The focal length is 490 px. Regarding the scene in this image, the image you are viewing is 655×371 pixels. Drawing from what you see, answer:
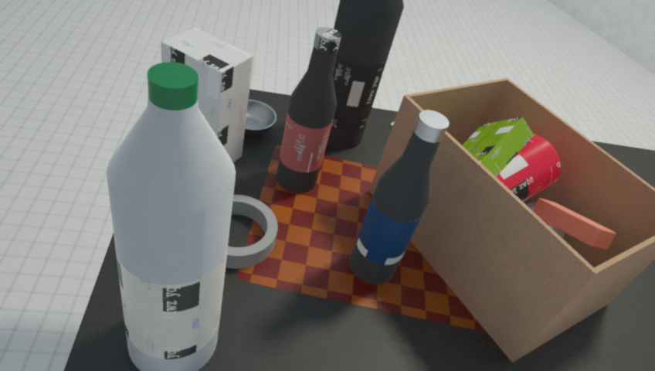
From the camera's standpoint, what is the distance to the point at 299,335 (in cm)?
53.9

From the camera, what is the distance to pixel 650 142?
7.699 ft

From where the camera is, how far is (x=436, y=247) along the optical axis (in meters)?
0.637

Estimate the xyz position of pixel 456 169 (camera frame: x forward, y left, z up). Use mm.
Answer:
(578, -151, 19)

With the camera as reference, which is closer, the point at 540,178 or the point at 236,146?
the point at 540,178

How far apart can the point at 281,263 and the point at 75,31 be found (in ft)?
6.113

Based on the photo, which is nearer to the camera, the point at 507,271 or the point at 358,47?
the point at 507,271

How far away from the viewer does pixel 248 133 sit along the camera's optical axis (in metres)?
0.756

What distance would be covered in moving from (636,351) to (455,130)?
0.371 metres

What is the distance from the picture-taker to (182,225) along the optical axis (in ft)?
1.090

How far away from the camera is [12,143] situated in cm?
149.0

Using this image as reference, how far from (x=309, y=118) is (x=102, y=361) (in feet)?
1.144

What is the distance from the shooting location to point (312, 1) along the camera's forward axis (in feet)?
8.995

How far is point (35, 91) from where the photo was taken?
168.8cm

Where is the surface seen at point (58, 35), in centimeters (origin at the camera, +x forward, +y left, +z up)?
(197.0, 107.6, 60.1)

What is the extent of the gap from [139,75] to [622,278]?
1.767m

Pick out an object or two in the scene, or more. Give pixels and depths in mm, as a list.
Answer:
- block (574, 224): 589 mm
- bottle (398, 203): 520 mm
- box (498, 143): 602 mm

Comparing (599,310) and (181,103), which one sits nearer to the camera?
(181,103)
